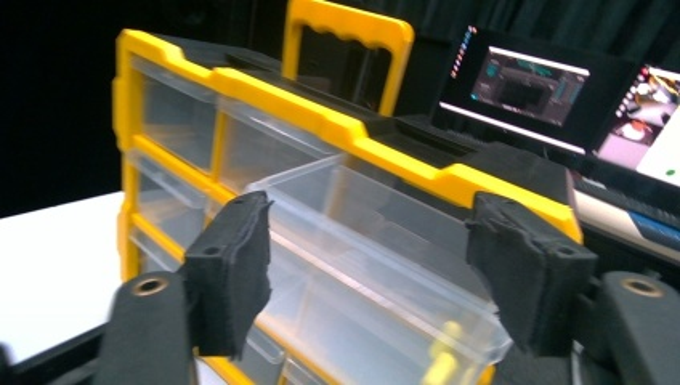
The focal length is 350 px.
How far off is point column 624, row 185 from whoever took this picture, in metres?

around 1.336 metres

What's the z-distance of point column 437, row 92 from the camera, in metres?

around 1.561 metres

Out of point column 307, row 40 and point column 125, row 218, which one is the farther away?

point column 125, row 218

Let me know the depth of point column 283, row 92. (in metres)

around 0.250 metres

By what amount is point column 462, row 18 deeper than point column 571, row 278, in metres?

around 1.588 metres

